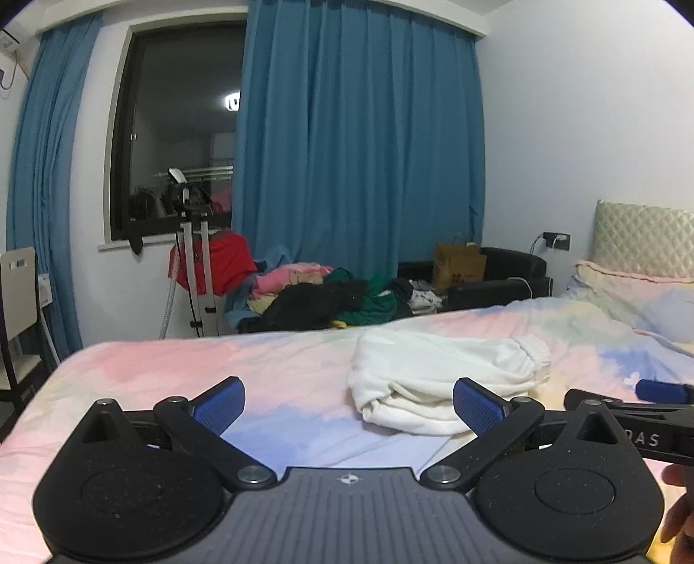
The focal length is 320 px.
What distance is there between point (609,231) and point (565,85), in millimeters? Format: JSON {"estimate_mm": 944}
How far away from the viewer does point (219,194) sit, in millimeters? Format: JSON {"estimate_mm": 1680}
Point (509,352) — depth, in millimeters? Format: JSON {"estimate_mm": 568}
Work out how far point (535,350) is from the camera's viewpoint. Give it in millimeters. Format: JSON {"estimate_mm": 533}
So how far away from us is point (317,547) in this picture, in millimeters? Format: JSON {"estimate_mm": 44}
